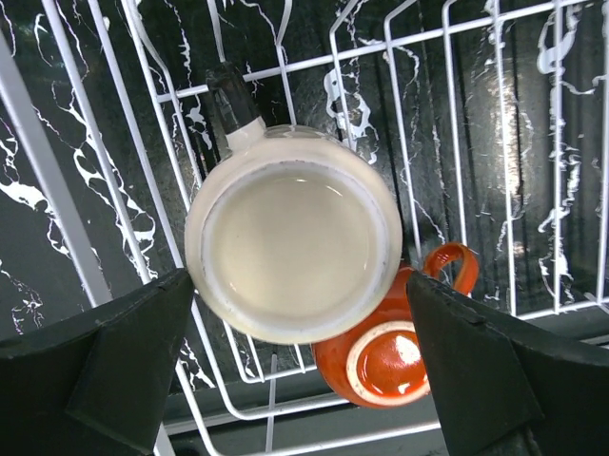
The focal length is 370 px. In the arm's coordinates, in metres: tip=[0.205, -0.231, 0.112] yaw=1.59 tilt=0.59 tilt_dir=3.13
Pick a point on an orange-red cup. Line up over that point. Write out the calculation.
Orange-red cup: at (380, 367)
Spot straight below the gripper: (301, 279)
Error right in the image ≈ 0.041 m
Error up in the image ≈ -0.057 m
Image right, in the arm's axes = (cos(yaw), sin(yaw)) = (cos(1.59), sin(1.59)) = (-0.019, 1.000)
Image up, in the arm's axes = (-sin(yaw), cos(yaw)) = (-1.000, -0.019)
Move = error right × image right + error up × image up = 0.041 × (-0.019, 1.000) + (-0.057) × (-1.000, -0.019) = (0.056, 0.042) m
Goal = tip + move = (0.205, -0.231) + (0.056, 0.042) = (0.261, -0.189) m
Length of the move = √(0.056² + 0.042²) = 0.070 m
Lined up to begin with (within 0.02 m)? 0.070 ≥ 0.02, so no
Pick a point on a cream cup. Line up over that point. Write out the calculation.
Cream cup: at (290, 242)
Spot straight below the gripper: (301, 279)
Error right in the image ≈ -0.004 m
Error up in the image ≈ 0.019 m
Image right, in the arm's axes = (cos(yaw), sin(yaw)) = (cos(1.59), sin(1.59)) = (-0.019, 1.000)
Image up, in the arm's axes = (-sin(yaw), cos(yaw)) = (-1.000, -0.019)
Move = error right × image right + error up × image up = -0.004 × (-0.019, 1.000) + 0.019 × (-1.000, -0.019) = (-0.019, -0.004) m
Goal = tip + move = (0.205, -0.231) + (-0.019, -0.004) = (0.186, -0.235) m
Length of the move = √((-0.019)² + (-0.004)²) = 0.019 m
Lined up to begin with (within 0.02 m)? 0.019 < 0.02, so yes
